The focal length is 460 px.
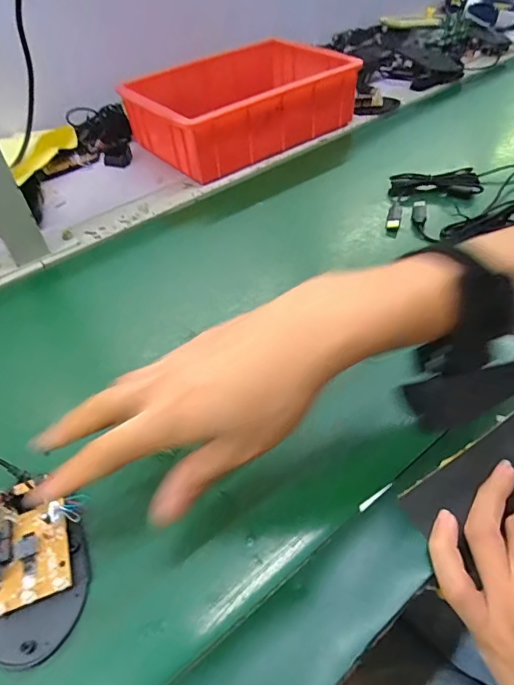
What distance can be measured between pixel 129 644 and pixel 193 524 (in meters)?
0.072

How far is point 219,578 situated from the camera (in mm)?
278

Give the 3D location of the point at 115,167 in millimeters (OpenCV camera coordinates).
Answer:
(-198, -245, 639)

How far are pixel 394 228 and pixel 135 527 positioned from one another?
383 millimetres

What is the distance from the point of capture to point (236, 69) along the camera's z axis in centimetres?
68.4

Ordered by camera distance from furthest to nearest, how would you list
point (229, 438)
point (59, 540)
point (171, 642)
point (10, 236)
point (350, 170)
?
point (350, 170), point (10, 236), point (59, 540), point (171, 642), point (229, 438)

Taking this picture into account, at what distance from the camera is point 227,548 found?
0.287 meters

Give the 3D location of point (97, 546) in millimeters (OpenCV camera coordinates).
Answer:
(-99, 127, 284)

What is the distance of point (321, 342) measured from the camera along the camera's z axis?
225mm

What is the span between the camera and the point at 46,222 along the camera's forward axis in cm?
56.9

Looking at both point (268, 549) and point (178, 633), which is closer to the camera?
point (178, 633)

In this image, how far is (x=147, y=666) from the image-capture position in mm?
249

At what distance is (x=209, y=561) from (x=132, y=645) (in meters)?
0.059

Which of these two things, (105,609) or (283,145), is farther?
(283,145)

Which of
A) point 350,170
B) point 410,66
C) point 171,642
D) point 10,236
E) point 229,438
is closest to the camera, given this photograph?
point 229,438

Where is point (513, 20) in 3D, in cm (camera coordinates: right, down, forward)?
(49.9, -62.8, 89.0)

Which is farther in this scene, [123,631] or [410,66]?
[410,66]

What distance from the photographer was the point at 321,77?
0.578m

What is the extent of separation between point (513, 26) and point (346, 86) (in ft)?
1.755

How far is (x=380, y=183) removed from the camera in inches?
22.29

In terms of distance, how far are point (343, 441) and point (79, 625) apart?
19.3 cm

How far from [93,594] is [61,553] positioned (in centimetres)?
3.2

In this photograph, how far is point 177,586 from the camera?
27.5 cm
